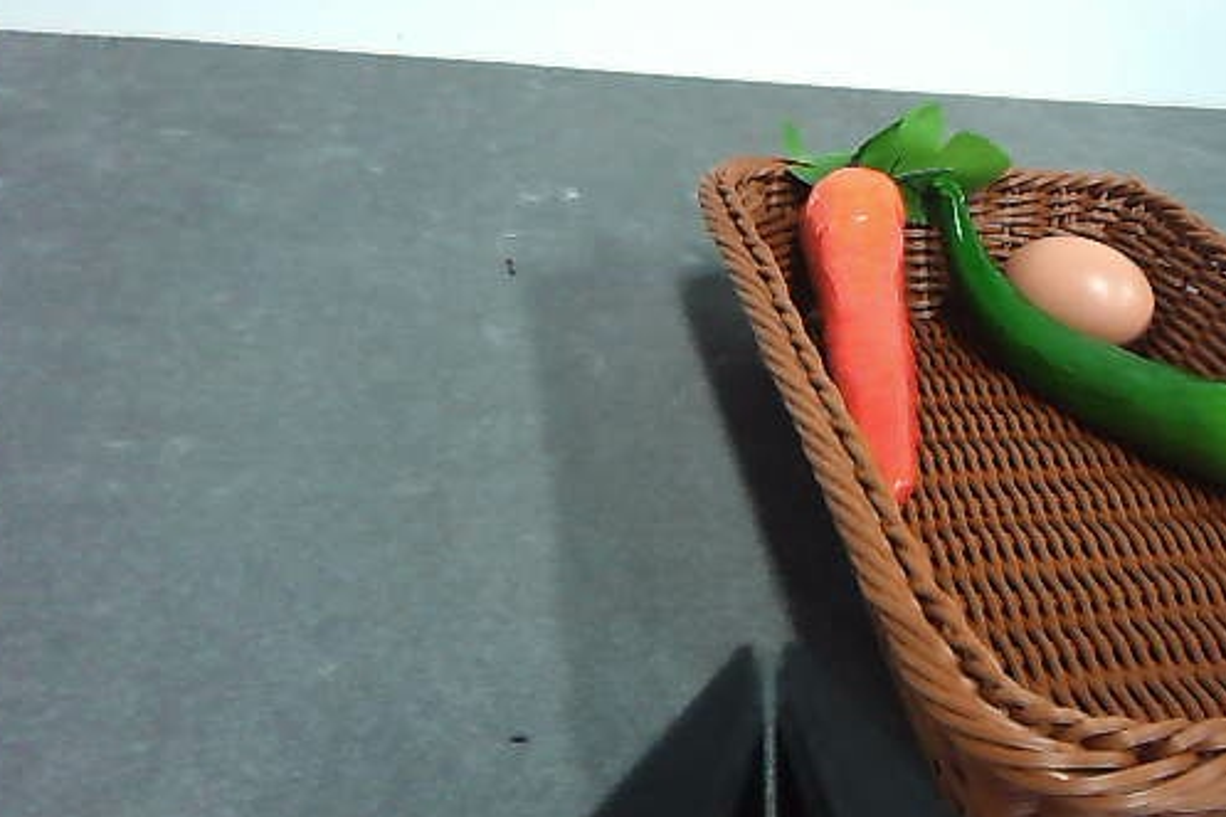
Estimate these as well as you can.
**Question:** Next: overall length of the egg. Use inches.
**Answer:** about 2.2 in

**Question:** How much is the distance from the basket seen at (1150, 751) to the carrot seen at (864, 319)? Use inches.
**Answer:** about 7.5 in

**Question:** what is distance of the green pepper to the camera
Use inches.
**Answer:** about 15.1 in

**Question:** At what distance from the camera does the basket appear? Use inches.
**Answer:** about 7.8 in

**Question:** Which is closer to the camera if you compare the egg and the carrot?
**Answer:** the carrot

